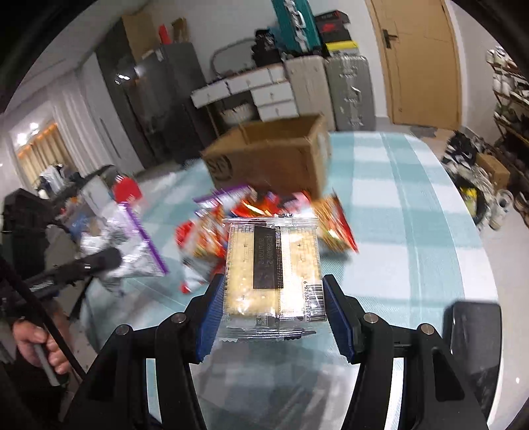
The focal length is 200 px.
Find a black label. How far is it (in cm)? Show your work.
Pixel: (272, 265)
Edges: (253, 257), (281, 257)
Apparent size = 281 - 253 = 28 px
Physical size ≈ 1.7 cm
Depth = focal length · physical size / apparent size = 200 · 1.7 / 28 = 12.1 cm
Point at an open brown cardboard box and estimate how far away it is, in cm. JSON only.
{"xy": [275, 156], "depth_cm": 27.0}
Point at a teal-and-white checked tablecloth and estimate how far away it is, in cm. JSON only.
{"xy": [413, 231], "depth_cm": 21.6}
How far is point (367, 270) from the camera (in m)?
0.20
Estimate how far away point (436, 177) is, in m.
0.28
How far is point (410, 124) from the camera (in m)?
1.61
